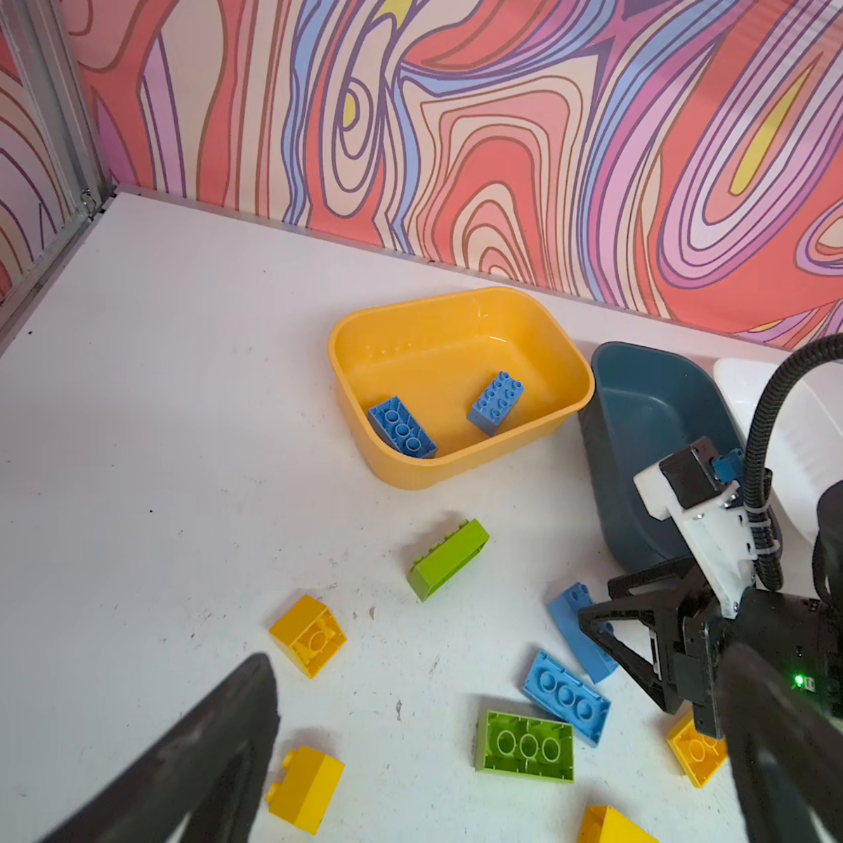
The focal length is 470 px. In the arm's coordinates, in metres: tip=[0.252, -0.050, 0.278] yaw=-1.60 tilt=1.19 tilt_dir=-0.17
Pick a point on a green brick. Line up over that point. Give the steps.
Green brick: at (523, 745)
Spot straight below the gripper: (347, 794)
Error right in the picture ≈ 0.111 m
Error up in the picture ≈ 0.025 m
Picture right, in the arm's axes = (cos(yaw), sin(yaw)) = (cos(-1.60), sin(-1.60)) = (-0.029, -1.000)
Picture up, in the arm's axes = (-sin(yaw), cos(yaw)) = (1.000, -0.029)
Move = error right · picture right + error up · picture up = 0.111 · (-0.029, -1.000) + 0.025 · (1.000, -0.029) = (0.022, -0.112) m
New position = tip + move = (0.252, -0.050) + (0.022, -0.112) = (0.274, -0.162) m
Distance to move = √(0.022² + (-0.112)²) = 0.114 m
Lined up before moving (within 0.02 m)? 0.114 ≥ 0.02, so no
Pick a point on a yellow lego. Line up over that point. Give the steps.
Yellow lego: at (298, 797)
Spot straight below the gripper: (347, 794)
Error right in the picture ≈ -0.029 m
Error up in the picture ≈ -0.003 m
Picture right, in the arm's axes = (cos(yaw), sin(yaw)) = (cos(-1.60), sin(-1.60)) = (-0.029, -1.000)
Picture up, in the arm's axes = (-sin(yaw), cos(yaw)) = (1.000, -0.029)
Move = error right · picture right + error up · picture up = -0.029 · (-0.029, -1.000) + (-0.003) · (1.000, -0.029) = (-0.002, 0.029) m
New position = tip + move = (0.252, -0.050) + (-0.002, 0.029) = (0.250, -0.021) m
Distance to move = √((-0.002)² + 0.029²) = 0.029 m
Lined up before moving (within 0.02 m)? 0.029 ≥ 0.02, so no
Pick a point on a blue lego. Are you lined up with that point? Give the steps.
Blue lego: at (556, 689)
Spot straight below the gripper: (347, 794)
Error right in the picture ≈ 0.139 m
Error up in the picture ≈ 0.059 m
Picture right, in the arm's axes = (cos(yaw), sin(yaw)) = (cos(-1.60), sin(-1.60)) = (-0.029, -1.000)
Picture up, in the arm's axes = (-sin(yaw), cos(yaw)) = (1.000, -0.029)
Move = error right · picture right + error up · picture up = 0.139 · (-0.029, -1.000) + 0.059 · (1.000, -0.029) = (0.055, -0.141) m
New position = tip + move = (0.252, -0.050) + (0.055, -0.141) = (0.307, -0.191) m
Distance to move = √(0.055² + (-0.141)²) = 0.151 m
Lined up (within 0.02 m)? 0.151 ≥ 0.02, so no
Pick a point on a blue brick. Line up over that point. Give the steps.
Blue brick: at (504, 390)
Spot straight below the gripper: (347, 794)
Error right in the picture ≈ 0.100 m
Error up in the picture ≈ 0.314 m
Picture right, in the arm's axes = (cos(yaw), sin(yaw)) = (cos(-1.60), sin(-1.60)) = (-0.029, -1.000)
Picture up, in the arm's axes = (-sin(yaw), cos(yaw)) = (1.000, -0.029)
Move = error right · picture right + error up · picture up = 0.100 · (-0.029, -1.000) + 0.314 · (1.000, -0.029) = (0.311, -0.109) m
New position = tip + move = (0.252, -0.050) + (0.311, -0.109) = (0.563, -0.159) m
Distance to move = √(0.311² + (-0.109)²) = 0.330 m
Lined up before moving (within 0.02 m)? 0.330 ≥ 0.02, so no
